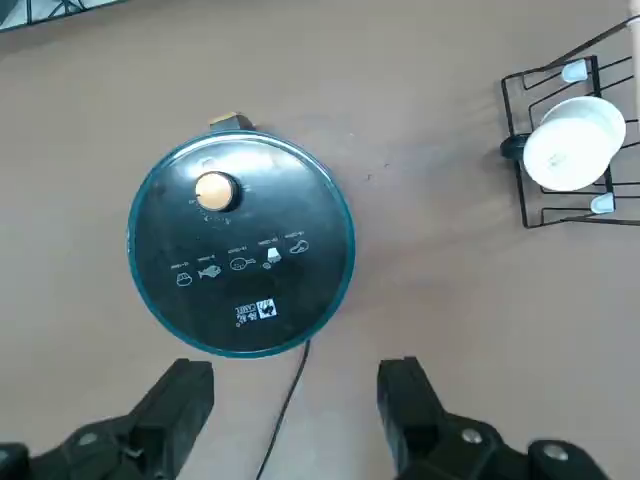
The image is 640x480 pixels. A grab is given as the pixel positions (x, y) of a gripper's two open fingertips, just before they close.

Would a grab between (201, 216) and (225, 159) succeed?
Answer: Yes

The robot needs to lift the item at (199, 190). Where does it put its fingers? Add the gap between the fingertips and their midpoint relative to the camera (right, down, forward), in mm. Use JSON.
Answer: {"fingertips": [[220, 224], [221, 159]], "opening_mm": 56, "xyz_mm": [-90, -46, 340]}

